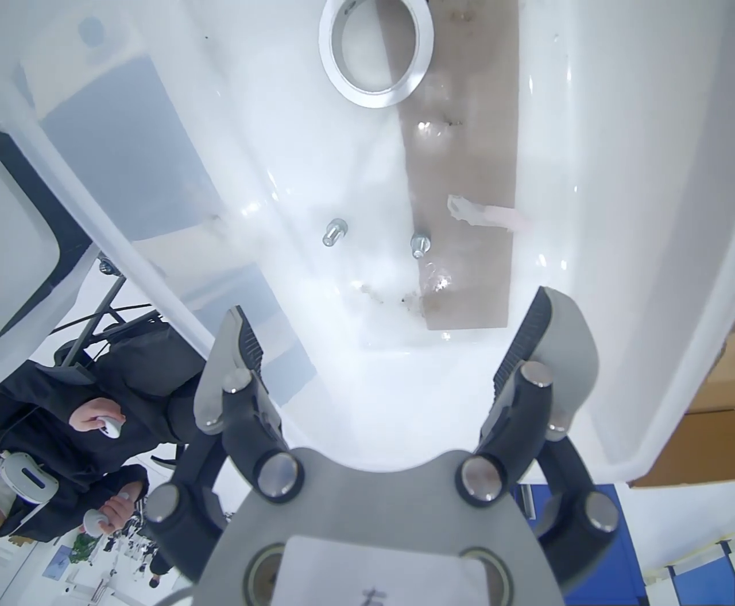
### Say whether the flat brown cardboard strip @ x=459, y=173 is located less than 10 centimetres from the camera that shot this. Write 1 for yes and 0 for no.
0

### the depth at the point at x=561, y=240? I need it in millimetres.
Roughly 170 millimetres

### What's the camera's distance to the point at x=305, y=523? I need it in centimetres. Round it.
Roughly 5 centimetres

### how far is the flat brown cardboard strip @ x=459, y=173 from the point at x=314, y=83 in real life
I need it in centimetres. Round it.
Roughly 9 centimetres

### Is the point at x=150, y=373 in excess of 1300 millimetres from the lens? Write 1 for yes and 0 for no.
0

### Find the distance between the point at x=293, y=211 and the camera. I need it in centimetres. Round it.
Roughly 18 centimetres

